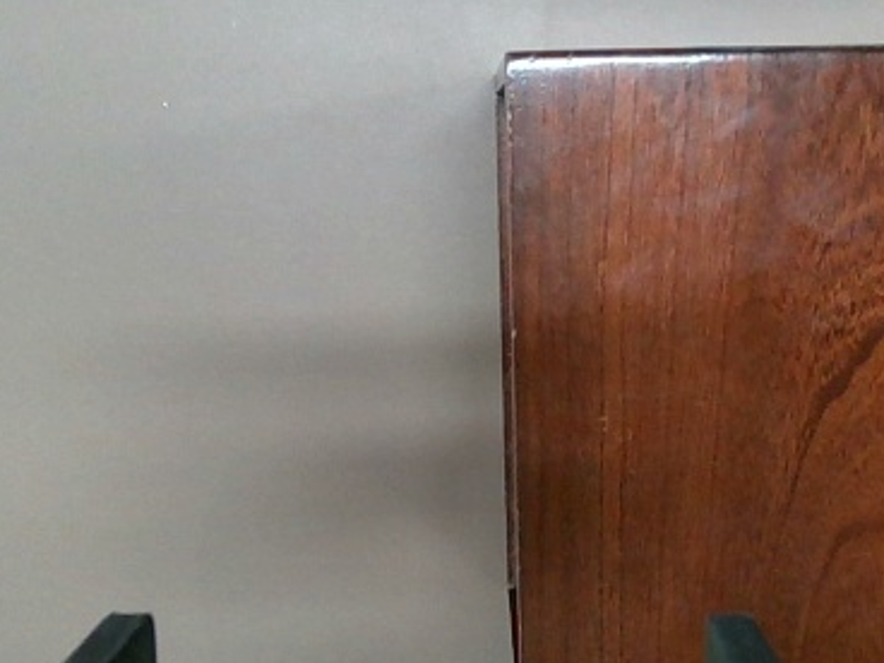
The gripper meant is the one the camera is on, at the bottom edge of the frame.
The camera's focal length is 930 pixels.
In the gripper's forward direction, the gap from the tips to the glossy mahogany-coloured box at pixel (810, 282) measures 22.5 centimetres.
The planar move that aligns the end effector with the glossy mahogany-coloured box is 14.2 centimetres right and 4.8 centimetres up.
